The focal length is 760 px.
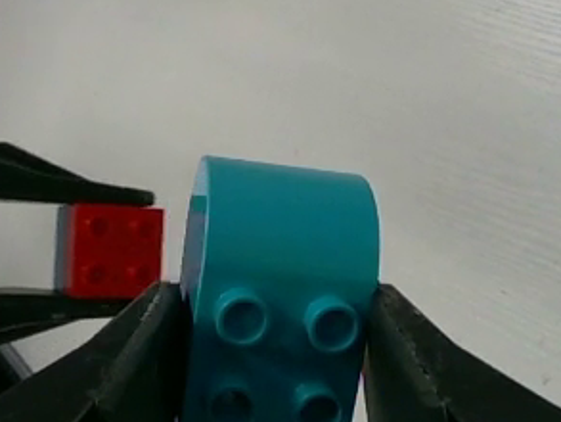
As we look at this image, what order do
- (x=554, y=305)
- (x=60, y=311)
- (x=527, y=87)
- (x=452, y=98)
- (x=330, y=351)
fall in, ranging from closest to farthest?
1. (x=330, y=351)
2. (x=60, y=311)
3. (x=554, y=305)
4. (x=527, y=87)
5. (x=452, y=98)

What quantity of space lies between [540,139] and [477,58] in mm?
55

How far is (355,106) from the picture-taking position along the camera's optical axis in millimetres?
425

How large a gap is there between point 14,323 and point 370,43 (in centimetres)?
25.6

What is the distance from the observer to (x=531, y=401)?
87 millimetres

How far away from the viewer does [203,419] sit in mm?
132

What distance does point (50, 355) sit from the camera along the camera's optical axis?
23.87 inches

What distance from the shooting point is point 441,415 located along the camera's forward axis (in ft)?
0.267

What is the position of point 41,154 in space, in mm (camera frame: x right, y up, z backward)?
(-211, 50, -663)

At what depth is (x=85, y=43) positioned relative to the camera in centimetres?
63.8

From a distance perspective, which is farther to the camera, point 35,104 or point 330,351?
point 35,104

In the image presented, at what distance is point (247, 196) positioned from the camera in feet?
0.441

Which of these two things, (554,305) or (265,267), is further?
(554,305)

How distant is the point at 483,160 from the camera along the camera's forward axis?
0.366 metres

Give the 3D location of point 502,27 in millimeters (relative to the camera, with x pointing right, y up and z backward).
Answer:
(109, 90, -368)

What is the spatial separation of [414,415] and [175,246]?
0.437 metres

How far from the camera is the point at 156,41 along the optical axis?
1.859 ft

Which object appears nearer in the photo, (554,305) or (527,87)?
(554,305)

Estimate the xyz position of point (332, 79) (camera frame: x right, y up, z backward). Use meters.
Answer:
(0.030, 0.076, -0.439)

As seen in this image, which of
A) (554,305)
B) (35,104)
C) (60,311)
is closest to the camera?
(60,311)

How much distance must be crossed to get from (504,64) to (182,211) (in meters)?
0.242

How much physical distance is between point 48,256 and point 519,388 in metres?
0.584
